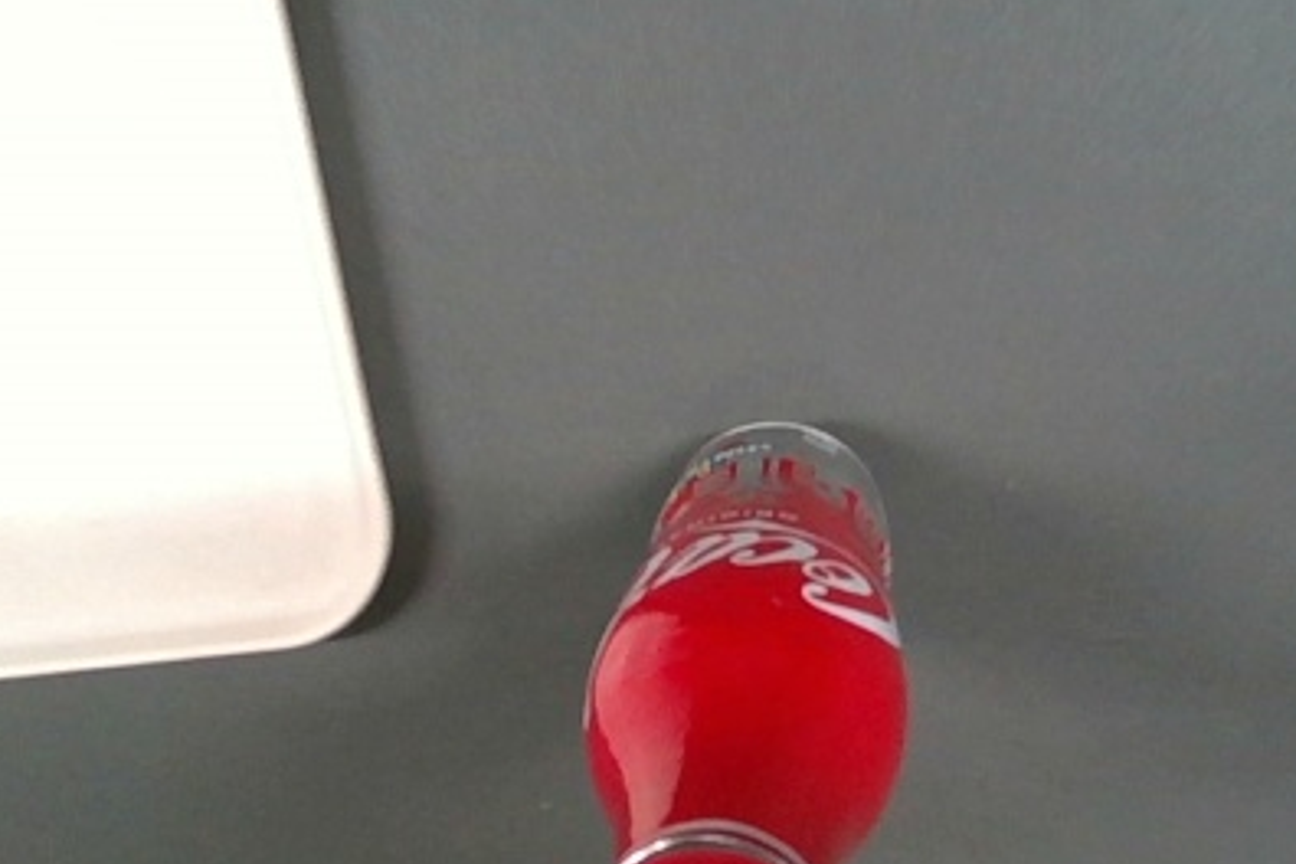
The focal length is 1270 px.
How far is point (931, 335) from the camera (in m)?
0.31
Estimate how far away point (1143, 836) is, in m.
0.34
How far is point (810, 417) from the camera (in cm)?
31.3
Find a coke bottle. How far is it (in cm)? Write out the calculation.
Location: (754, 715)
Opposite edges: (591, 775), (892, 785)
Size in pixels = √((892 − 591)² + (785 − 775)²) = 301 px
True size ≈ 4.4 cm
Depth = focal length × true size ÷ size in pixels = 1270 × 4.4 ÷ 301 = 18.6 cm
